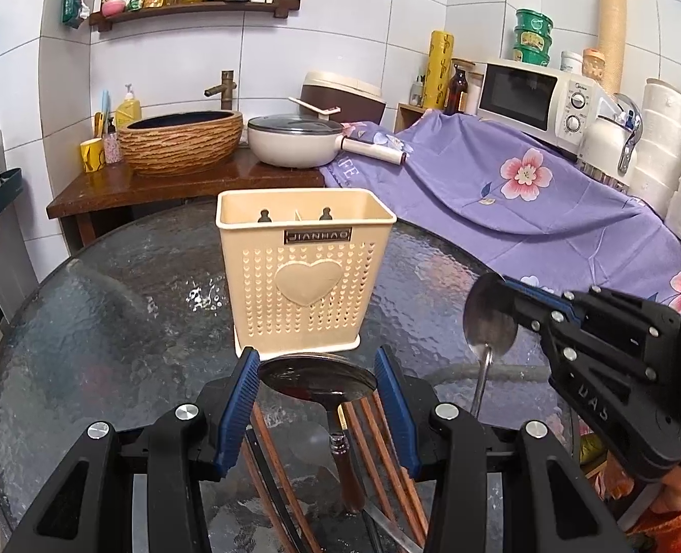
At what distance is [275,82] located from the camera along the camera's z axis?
101.1cm

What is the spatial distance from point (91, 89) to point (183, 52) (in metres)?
0.382

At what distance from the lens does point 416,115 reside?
3.881ft

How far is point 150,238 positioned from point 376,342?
41.1 centimetres

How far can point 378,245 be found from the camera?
259 mm

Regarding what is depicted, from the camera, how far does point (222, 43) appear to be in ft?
2.761

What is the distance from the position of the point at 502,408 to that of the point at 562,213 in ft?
1.907

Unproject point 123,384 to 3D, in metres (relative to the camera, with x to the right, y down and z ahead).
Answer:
(-0.216, 0.110, 0.245)

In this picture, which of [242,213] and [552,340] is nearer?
[552,340]

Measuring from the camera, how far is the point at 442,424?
7.4 centimetres

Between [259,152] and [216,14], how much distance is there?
25.08 inches

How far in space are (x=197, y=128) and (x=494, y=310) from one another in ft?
2.507

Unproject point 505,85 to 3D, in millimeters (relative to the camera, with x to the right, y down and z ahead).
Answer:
(579, -646, 812)

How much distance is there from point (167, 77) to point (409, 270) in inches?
42.47

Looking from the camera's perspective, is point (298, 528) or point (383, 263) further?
point (383, 263)

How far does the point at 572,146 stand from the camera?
2.121 feet

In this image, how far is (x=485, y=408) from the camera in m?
0.288

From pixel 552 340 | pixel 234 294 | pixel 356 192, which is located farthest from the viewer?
pixel 356 192

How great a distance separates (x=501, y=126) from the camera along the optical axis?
33.49 inches

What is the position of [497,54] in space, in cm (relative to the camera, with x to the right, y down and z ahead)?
(62.5, -84.6, 86.3)

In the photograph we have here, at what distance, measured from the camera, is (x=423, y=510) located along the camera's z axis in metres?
0.193

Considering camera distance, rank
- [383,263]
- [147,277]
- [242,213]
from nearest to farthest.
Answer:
[242,213] < [147,277] < [383,263]

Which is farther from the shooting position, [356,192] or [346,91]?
[346,91]
